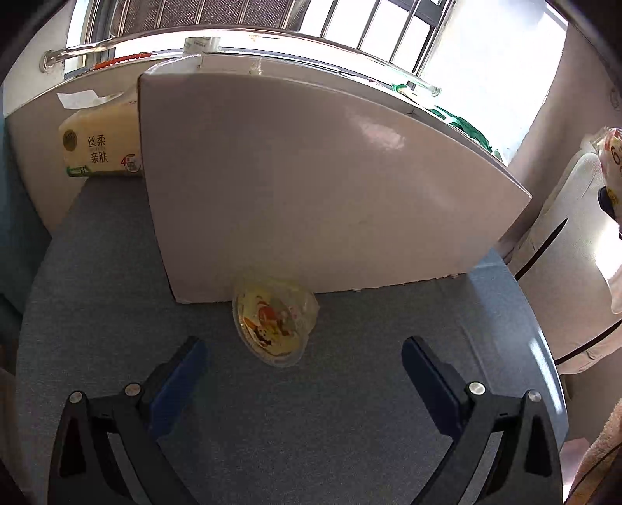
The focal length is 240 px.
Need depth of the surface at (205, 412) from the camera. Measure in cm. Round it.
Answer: About 9 centimeters
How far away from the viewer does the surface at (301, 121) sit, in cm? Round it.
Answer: About 6 centimeters
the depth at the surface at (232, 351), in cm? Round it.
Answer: About 12 centimeters
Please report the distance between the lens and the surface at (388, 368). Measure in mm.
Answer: About 137 millimeters
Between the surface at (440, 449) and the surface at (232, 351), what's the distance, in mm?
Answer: About 148 millimeters
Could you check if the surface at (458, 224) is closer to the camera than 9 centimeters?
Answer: Nope
